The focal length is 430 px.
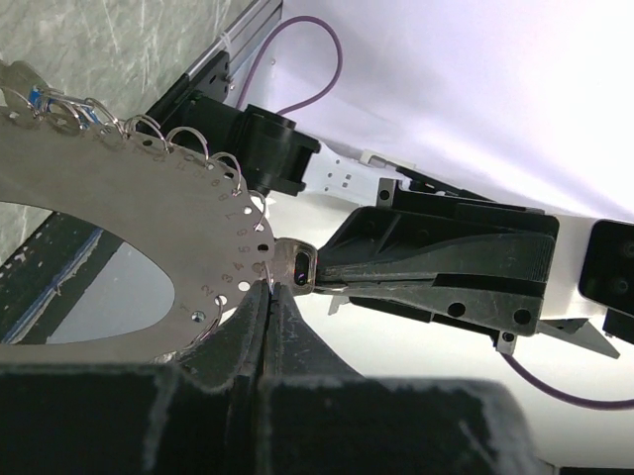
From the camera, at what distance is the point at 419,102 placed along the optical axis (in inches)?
27.87

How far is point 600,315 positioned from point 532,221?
6.3cm

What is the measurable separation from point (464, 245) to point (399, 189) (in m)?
0.062

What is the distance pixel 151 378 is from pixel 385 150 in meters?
0.811

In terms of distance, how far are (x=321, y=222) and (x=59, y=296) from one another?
434 millimetres

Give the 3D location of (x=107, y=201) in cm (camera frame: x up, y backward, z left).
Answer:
(1.3, -15.4, 7.8)

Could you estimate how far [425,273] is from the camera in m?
0.204

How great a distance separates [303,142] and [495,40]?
339mm

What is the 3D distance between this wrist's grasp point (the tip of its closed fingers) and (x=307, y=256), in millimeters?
36

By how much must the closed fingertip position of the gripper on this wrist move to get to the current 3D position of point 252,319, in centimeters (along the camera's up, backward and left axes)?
(-0.2, 4.4, 0.1)

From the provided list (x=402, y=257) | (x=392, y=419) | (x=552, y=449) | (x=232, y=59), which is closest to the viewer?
(x=392, y=419)

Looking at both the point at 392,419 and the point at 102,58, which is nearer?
the point at 392,419

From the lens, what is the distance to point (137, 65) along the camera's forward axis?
14.37 inches

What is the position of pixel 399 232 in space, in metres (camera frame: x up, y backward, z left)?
(0.003, -0.233, -0.044)

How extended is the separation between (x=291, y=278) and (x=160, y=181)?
0.211 feet

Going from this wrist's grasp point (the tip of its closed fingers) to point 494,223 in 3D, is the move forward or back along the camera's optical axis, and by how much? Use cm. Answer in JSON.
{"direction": "forward", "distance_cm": 7.8}

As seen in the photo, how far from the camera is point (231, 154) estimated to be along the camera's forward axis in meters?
0.456

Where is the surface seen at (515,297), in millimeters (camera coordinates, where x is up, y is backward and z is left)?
(-29, -215, -97)

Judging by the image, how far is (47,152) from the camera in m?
0.146

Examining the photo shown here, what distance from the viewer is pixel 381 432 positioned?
0.103 ft

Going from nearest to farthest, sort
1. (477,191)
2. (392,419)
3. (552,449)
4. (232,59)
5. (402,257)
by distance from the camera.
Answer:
(392,419), (402,257), (232,59), (477,191), (552,449)

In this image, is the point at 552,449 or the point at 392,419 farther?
the point at 552,449

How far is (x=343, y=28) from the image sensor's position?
0.652 meters

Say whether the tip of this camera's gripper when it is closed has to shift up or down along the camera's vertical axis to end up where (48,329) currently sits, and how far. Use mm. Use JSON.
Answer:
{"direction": "down", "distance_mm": 67}

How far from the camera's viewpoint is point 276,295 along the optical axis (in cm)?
12.5

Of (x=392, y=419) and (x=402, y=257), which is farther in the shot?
(x=402, y=257)

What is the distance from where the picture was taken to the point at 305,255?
0.594 feet
